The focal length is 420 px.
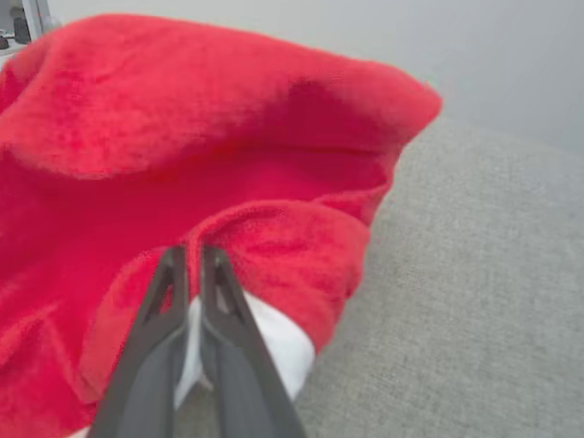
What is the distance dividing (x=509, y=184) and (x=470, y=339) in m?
0.118

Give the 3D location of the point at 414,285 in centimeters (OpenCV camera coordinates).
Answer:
(4.9, 2.8, 18.5)

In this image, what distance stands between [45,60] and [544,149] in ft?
0.976

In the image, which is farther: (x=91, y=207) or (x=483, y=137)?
(x=483, y=137)

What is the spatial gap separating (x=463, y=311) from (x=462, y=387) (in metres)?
0.034

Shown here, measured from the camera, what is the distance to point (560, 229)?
228mm

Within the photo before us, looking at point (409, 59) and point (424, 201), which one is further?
point (409, 59)

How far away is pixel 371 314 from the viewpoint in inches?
6.76

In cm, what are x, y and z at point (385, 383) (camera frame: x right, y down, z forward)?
(3.1, 5.7, 15.1)

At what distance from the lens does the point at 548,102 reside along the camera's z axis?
1.775ft

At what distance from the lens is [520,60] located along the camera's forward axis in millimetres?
522

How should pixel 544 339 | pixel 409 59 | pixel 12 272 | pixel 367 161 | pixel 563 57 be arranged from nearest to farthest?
pixel 12 272, pixel 367 161, pixel 544 339, pixel 563 57, pixel 409 59

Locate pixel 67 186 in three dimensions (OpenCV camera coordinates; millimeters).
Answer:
(-58, -9, 101)

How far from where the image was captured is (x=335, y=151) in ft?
0.415

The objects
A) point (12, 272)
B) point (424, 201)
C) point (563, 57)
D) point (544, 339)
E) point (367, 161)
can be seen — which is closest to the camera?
point (12, 272)

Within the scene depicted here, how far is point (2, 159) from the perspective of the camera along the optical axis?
96 millimetres

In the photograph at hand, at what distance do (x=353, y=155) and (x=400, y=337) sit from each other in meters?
0.076

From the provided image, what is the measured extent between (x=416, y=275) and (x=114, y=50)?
14.7cm

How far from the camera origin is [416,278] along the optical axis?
0.189m

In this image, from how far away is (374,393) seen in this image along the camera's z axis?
148 millimetres

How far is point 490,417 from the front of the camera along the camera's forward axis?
0.148 metres

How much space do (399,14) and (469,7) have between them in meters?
0.073

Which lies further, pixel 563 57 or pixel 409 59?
pixel 409 59
